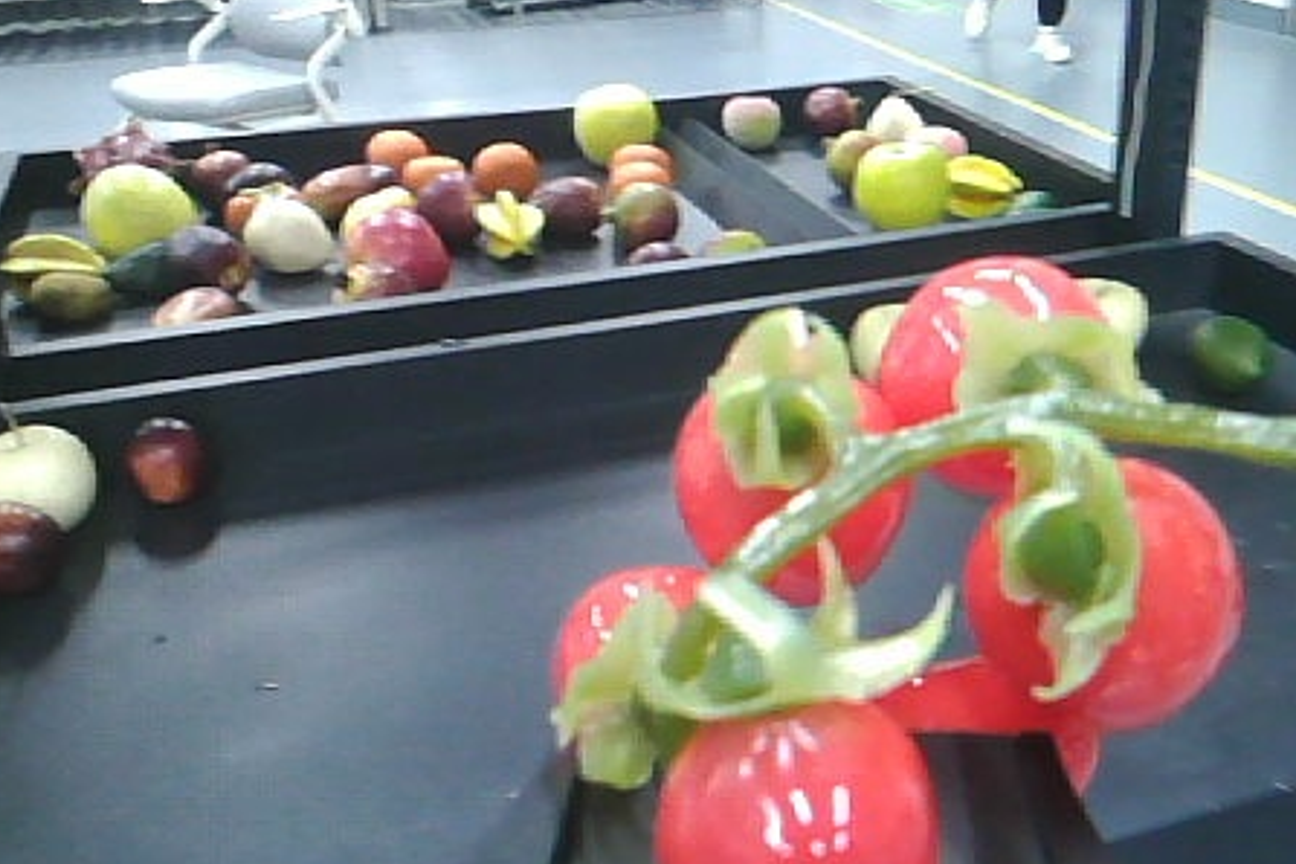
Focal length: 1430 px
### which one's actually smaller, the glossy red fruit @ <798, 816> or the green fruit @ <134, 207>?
The glossy red fruit.

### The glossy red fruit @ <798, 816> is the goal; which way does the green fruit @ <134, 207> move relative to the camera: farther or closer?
Closer.

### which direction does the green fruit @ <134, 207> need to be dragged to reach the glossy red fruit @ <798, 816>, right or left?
Right.

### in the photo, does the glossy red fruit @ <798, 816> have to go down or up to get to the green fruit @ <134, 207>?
Up.

